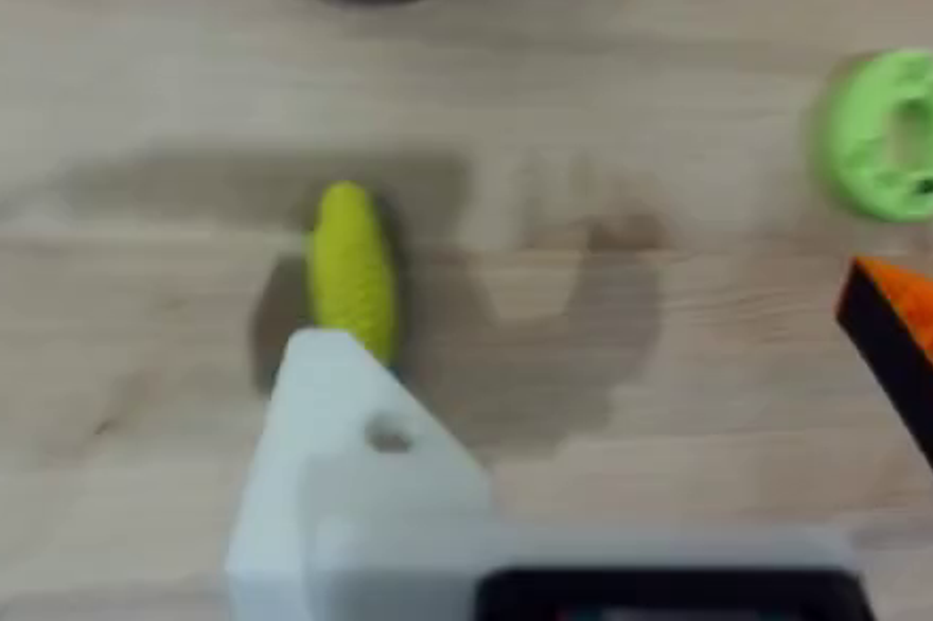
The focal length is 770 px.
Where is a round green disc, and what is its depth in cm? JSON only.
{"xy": [904, 126], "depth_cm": 41.6}
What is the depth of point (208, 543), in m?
0.33
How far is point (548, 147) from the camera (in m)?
0.37
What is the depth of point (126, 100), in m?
0.32
